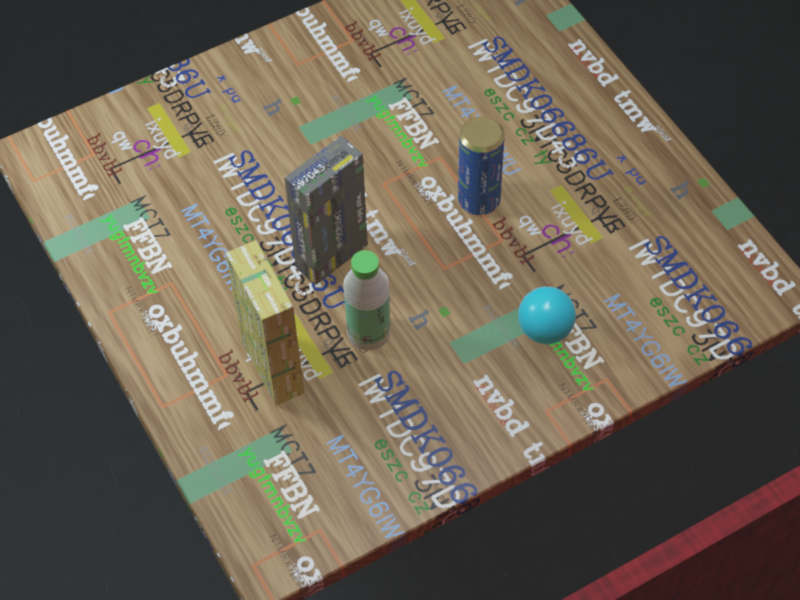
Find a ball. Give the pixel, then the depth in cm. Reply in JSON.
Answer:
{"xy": [547, 315], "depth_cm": 186.6}

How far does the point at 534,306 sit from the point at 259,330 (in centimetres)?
32.4

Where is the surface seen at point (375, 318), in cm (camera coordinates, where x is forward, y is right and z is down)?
(186.0, -2.8, 2.1)

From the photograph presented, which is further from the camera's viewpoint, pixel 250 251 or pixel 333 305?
pixel 333 305

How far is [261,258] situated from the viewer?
1.764 metres

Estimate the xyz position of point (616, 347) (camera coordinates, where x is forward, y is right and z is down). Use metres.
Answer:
(1.913, 0.253, 0.055)

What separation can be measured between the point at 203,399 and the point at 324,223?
24.5 centimetres

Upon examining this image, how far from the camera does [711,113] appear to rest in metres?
3.009

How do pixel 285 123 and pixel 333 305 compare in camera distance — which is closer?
pixel 333 305

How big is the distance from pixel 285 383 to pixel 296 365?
0.032 metres

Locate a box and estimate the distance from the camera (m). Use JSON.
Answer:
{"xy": [327, 209], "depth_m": 1.868}

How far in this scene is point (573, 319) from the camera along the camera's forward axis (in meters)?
1.883

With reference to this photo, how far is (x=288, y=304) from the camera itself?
173.1 centimetres

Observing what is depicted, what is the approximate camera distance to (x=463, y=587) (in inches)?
98.86

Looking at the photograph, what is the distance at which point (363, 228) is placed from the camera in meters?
1.961

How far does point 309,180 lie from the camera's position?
182.6 centimetres

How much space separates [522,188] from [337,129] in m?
0.251

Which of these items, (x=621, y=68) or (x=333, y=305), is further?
(x=621, y=68)

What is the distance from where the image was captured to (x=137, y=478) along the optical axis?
8.596 ft
